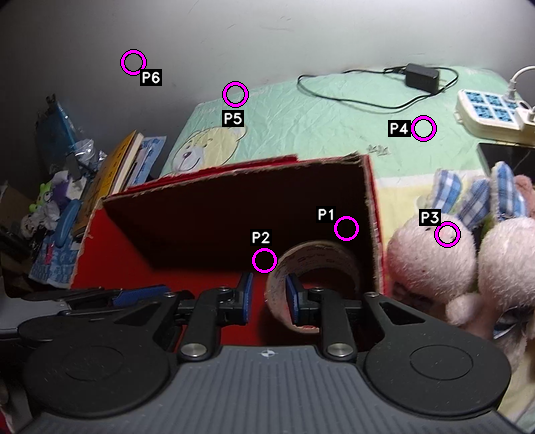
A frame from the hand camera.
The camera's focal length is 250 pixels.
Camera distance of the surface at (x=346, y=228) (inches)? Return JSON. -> {"value_in": 9.5}
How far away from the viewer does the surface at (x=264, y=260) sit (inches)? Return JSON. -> {"value_in": 11.5}
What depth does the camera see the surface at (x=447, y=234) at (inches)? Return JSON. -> {"value_in": 6.0}
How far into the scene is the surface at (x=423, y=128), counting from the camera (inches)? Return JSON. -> {"value_in": 12.5}
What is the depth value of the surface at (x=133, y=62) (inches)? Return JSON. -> {"value_in": 18.3}
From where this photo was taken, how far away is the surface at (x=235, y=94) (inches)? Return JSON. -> {"value_in": 21.3}
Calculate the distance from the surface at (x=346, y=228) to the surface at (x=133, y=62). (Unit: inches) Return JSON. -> {"value_in": 24.1}
